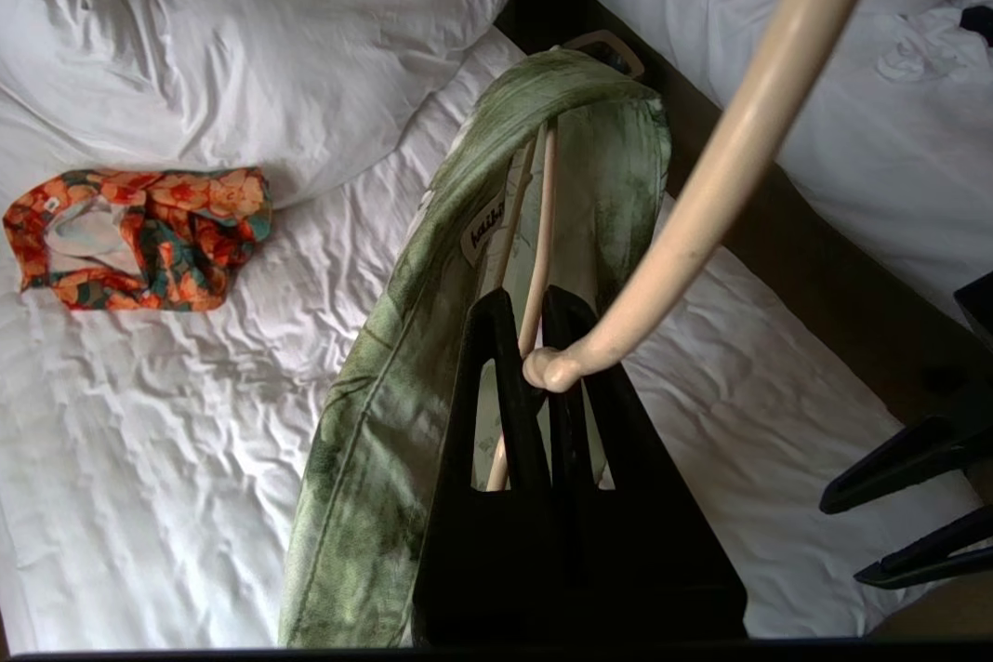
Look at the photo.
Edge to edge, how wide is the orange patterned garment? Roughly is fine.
23 centimeters.
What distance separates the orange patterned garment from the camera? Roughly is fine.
93 centimeters.
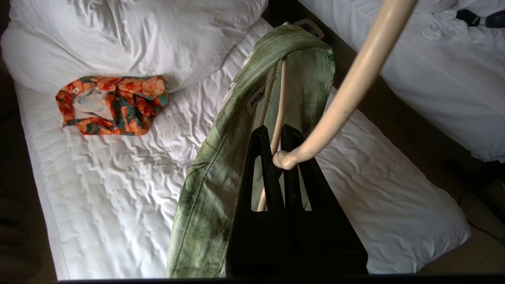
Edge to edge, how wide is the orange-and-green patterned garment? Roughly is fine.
23 centimeters.
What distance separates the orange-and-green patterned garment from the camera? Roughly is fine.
94 centimeters.
